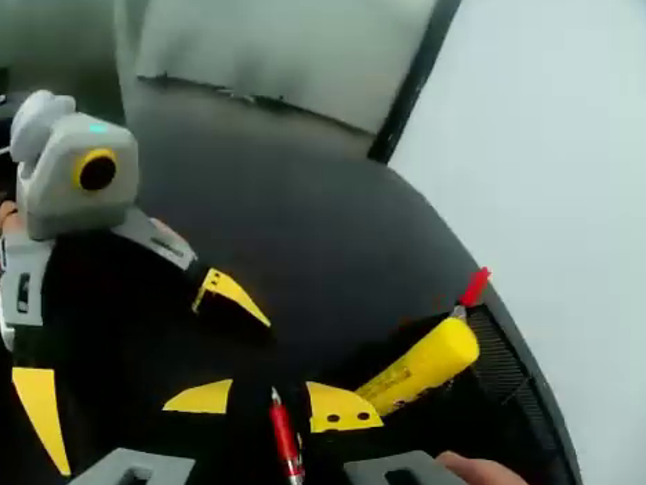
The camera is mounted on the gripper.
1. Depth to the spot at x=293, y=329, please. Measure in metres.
0.238 metres
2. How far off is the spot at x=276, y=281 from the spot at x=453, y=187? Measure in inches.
20.4 inches
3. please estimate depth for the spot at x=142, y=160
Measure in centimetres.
34.1 centimetres
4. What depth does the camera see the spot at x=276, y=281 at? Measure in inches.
10.8 inches
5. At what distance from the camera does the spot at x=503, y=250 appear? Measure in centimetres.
49.0 centimetres
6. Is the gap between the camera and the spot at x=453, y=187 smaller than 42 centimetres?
no
